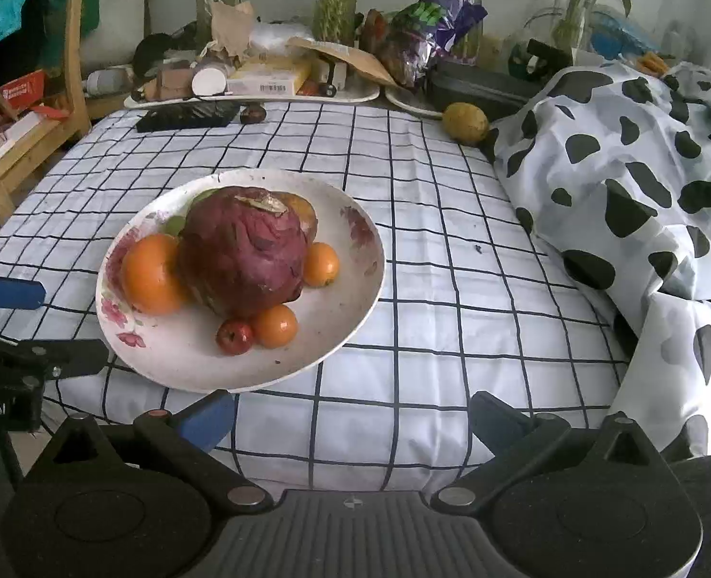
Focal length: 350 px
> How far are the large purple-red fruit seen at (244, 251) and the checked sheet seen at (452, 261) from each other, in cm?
17.6 cm
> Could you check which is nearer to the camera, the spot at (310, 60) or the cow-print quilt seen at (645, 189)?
the cow-print quilt seen at (645, 189)
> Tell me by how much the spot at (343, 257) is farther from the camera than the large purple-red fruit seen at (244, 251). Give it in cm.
9.1 cm
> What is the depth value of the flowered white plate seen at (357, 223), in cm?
26.5 cm
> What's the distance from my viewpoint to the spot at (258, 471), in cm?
18.1 cm
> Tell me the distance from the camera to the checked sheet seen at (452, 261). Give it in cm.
28.5 cm
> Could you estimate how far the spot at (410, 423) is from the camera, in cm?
19.6 cm
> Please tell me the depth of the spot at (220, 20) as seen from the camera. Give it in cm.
42.7 cm
